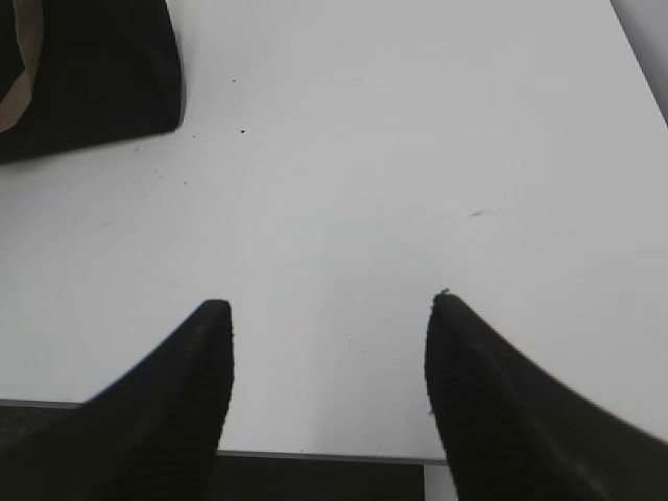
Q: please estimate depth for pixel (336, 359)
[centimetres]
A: 33.7 cm
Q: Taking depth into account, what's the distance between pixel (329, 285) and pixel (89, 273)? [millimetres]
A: 176 mm
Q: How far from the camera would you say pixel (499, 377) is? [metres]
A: 0.084 m
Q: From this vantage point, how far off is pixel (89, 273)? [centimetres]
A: 37.6 cm
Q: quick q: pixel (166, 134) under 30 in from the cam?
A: yes
